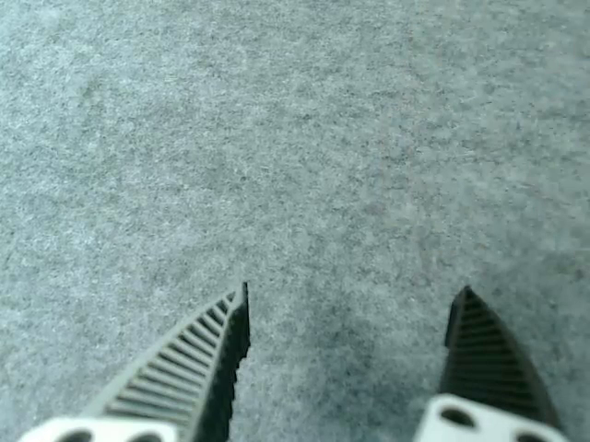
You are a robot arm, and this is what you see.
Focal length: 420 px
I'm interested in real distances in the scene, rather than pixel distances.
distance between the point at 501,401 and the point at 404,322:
8.5 centimeters.
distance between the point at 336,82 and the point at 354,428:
16.4 centimeters.
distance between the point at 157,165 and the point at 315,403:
13.3 centimeters.
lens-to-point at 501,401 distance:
7.8 centimeters.
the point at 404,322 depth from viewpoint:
16.3 centimeters.
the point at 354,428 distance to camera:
14.9 centimeters.
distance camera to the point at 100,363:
16.7 centimeters.
